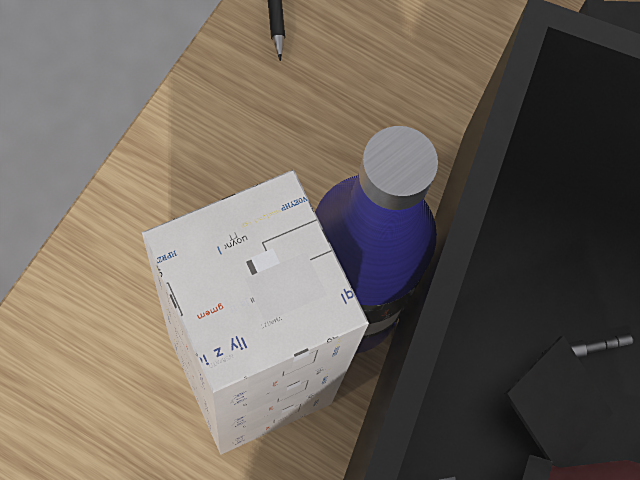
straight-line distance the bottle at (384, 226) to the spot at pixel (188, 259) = 3.3 in.
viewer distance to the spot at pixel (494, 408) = 26.0 in.
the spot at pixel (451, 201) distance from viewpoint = 22.8 in.
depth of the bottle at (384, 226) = 19.2 in.
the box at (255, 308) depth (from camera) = 18.3 in.
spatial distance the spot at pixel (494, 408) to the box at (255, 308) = 9.6 in.
